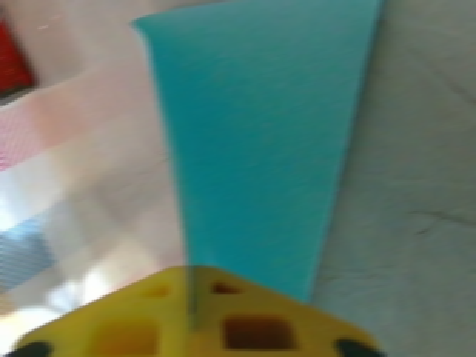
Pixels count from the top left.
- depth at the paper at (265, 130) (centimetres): 9.9
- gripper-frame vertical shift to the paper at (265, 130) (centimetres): up: 2.7
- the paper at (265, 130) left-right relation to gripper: right
